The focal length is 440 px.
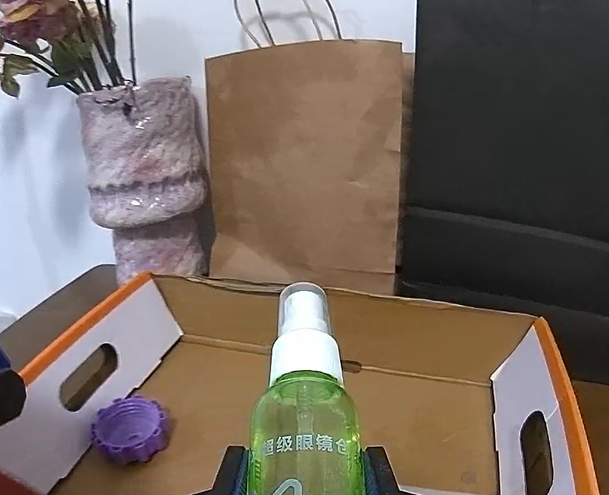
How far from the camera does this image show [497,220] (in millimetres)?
315

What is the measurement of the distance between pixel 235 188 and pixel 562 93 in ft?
1.041

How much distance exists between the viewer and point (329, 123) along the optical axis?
381mm

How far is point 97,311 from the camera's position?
30.0 centimetres

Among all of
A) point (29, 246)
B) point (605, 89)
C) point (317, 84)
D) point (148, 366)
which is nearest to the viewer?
point (605, 89)

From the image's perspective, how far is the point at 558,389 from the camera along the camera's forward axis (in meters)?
0.213

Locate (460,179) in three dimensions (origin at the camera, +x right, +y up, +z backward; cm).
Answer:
(11.8, 5.6, -31.6)

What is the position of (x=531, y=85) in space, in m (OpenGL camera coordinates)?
(0.163, 0.129, -0.276)

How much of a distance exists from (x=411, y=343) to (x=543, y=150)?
182mm

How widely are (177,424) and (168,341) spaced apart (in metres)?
0.096

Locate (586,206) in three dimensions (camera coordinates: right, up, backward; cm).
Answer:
(21.4, 4.3, -28.4)

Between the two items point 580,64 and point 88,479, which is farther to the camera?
point 580,64

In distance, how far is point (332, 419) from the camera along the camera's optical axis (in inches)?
3.94

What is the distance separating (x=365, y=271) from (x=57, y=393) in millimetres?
281

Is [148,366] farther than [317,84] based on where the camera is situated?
No

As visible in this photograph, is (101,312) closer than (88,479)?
No

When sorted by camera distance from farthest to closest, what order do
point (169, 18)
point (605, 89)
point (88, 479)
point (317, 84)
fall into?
point (169, 18)
point (317, 84)
point (605, 89)
point (88, 479)

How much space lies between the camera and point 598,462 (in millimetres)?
229

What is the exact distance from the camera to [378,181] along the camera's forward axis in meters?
0.380

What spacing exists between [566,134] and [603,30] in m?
0.094

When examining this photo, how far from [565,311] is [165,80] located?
413 mm

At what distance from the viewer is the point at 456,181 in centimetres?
31.8

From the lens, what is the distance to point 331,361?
0.405 ft
